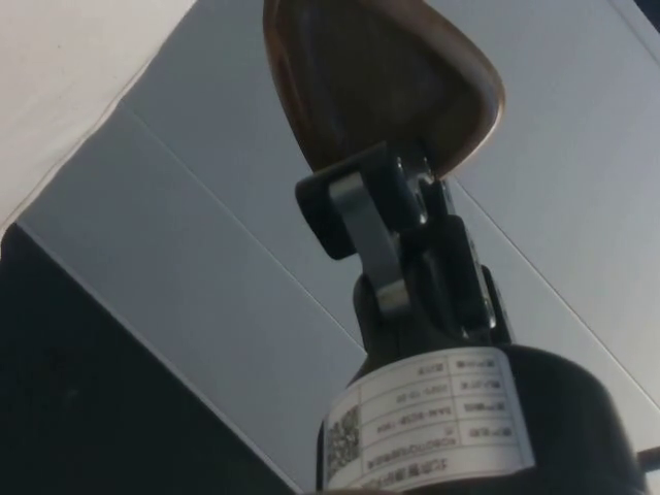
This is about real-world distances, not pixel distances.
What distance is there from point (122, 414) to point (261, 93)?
792 mm

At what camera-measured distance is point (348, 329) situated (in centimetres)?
141.8

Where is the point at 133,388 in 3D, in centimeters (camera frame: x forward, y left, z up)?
(147.2, 46.3, -30.3)

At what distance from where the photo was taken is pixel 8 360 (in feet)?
4.431

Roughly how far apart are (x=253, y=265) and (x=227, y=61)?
433mm

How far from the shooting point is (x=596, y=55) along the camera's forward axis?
108.9 centimetres

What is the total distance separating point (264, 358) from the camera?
4.850 ft

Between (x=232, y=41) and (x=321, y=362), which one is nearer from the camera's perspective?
(x=232, y=41)

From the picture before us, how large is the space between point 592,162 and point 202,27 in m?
0.768

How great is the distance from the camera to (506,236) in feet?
4.122

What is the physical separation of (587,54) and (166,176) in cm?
84.3

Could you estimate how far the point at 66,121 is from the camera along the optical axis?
567mm

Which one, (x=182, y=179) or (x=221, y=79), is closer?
(x=221, y=79)

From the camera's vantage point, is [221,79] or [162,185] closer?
[221,79]

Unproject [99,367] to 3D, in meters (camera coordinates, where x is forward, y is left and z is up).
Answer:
(1.444, 0.532, -0.250)

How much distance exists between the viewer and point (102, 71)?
1.764 ft

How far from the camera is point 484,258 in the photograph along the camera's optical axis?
1.290 metres
